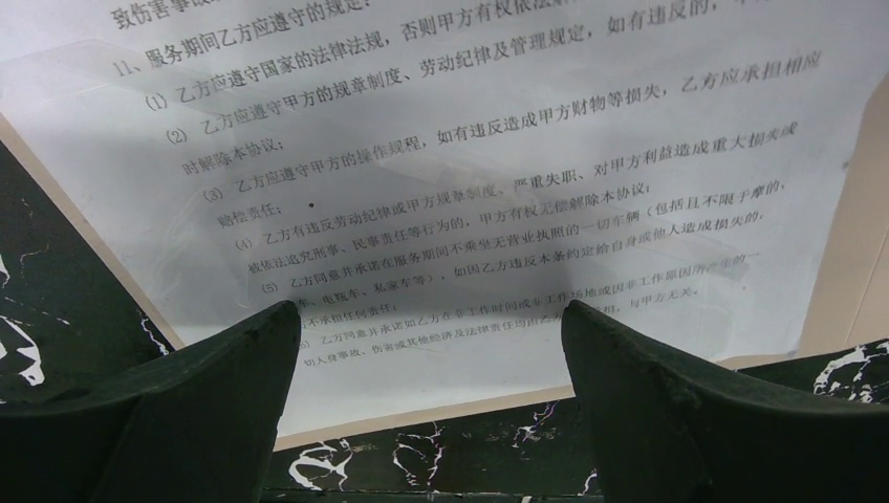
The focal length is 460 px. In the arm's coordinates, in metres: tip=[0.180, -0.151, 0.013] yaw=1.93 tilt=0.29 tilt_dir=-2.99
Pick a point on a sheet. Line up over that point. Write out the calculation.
Sheet: pixel (430, 167)
Where the gripper would land: (429, 309)
Offset right in the picture ≈ 0.001 m
Offset up in the picture ≈ 0.051 m
Picture right, in the arm's axes = (cos(yaw), sin(yaw)) = (cos(1.93), sin(1.93)) = (-0.352, 0.936)
Picture up, in the arm's axes = (-sin(yaw), cos(yaw)) = (-0.936, -0.352)
Move = offset right × picture right + offset up × picture up = 0.001 × (-0.352, 0.936) + 0.051 × (-0.936, -0.352) = (-0.048, -0.017) m
Goal = tip + move = (0.180, -0.151) + (-0.048, -0.017) = (0.132, -0.168) m
Distance to move = √((-0.048)² + (-0.017)²) = 0.051 m
Already lined up (within 0.02 m)? 0.051 ≥ 0.02, so no
